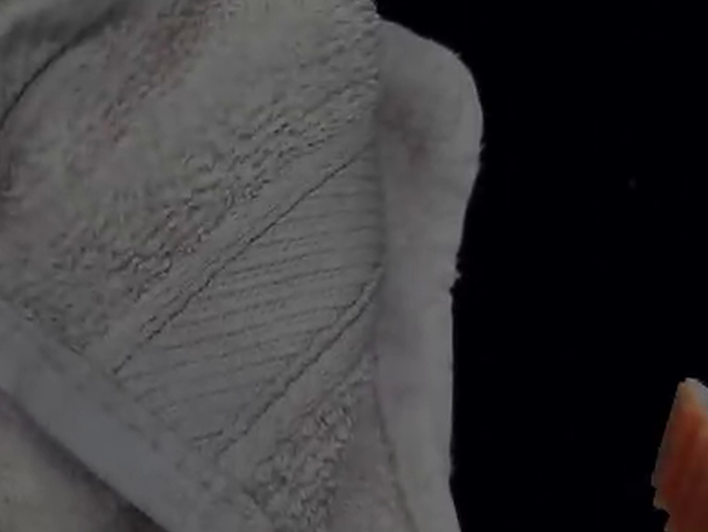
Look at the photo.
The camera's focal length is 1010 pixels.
the point at (x=705, y=442) observed depth:
11.2 cm
measured distance the point at (x=169, y=218) to the point at (x=8, y=153):
3.2 cm
depth order the point at (x=111, y=380) vs the point at (x=19, y=120) - farther:
the point at (x=19, y=120)
